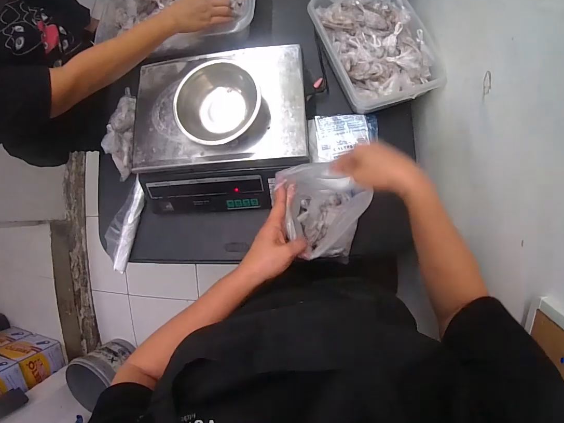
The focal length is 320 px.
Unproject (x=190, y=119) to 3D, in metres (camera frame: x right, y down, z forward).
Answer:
(-0.161, -0.157, 0.523)

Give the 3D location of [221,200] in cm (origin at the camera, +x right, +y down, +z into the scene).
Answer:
(-12.2, -2.2, 63.0)

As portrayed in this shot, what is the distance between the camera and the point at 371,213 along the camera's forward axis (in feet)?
2.72

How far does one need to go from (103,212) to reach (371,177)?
2.100 ft

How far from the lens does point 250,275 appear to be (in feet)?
1.38

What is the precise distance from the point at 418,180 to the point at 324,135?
307mm

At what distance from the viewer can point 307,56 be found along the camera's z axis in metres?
0.65

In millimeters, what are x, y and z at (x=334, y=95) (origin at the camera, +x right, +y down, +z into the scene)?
(111, -248, 648)

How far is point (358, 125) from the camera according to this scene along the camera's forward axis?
623 millimetres

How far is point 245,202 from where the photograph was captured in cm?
62.7

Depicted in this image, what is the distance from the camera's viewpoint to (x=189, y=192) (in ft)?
2.01

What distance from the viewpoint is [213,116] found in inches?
21.74

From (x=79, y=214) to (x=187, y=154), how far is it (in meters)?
1.31

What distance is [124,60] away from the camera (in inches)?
16.37

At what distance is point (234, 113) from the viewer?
549 mm
